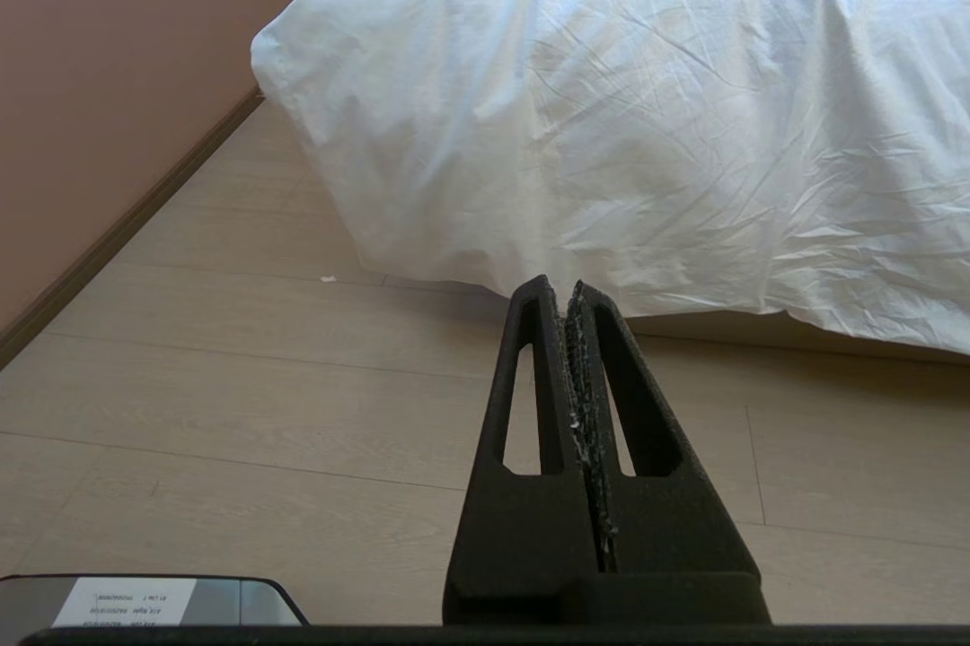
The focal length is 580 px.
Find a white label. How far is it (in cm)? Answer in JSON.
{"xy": [108, 602], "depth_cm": 45.6}
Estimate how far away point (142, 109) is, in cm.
120.2
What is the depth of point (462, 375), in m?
0.948
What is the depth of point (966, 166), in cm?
57.5
